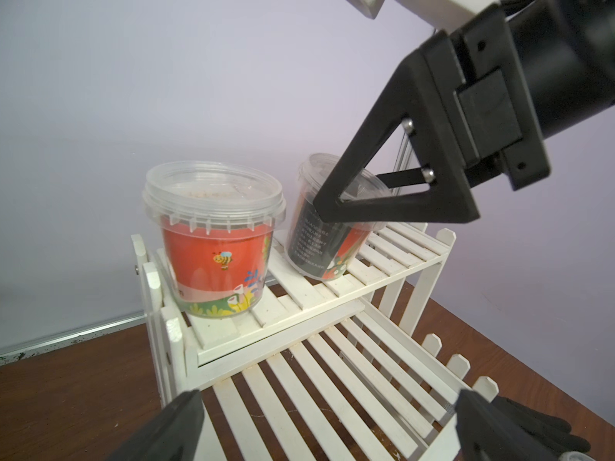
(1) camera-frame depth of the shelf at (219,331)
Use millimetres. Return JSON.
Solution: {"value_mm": 139}
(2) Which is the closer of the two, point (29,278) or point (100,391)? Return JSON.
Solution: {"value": "point (100,391)"}
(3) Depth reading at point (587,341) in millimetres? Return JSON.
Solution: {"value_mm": 476}
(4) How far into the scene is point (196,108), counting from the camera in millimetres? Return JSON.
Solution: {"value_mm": 443}
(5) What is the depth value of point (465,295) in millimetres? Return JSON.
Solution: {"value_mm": 656}
